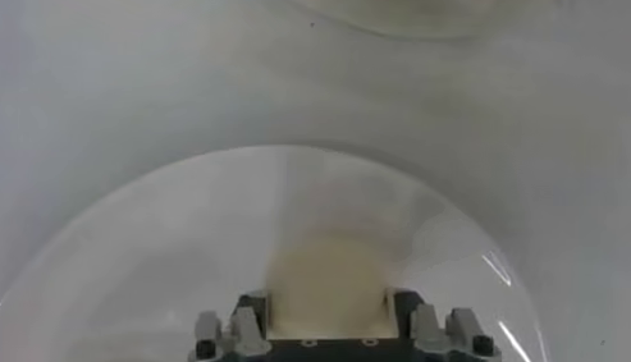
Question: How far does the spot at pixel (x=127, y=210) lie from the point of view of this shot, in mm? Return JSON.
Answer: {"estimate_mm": 205}

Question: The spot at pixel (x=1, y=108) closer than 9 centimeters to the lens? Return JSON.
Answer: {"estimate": false}

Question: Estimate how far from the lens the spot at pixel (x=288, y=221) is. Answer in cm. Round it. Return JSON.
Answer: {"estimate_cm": 22}

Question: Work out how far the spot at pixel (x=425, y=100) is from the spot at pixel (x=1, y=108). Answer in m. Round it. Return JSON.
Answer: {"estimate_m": 0.23}

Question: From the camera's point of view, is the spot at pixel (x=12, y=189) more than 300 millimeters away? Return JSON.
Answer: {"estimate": false}

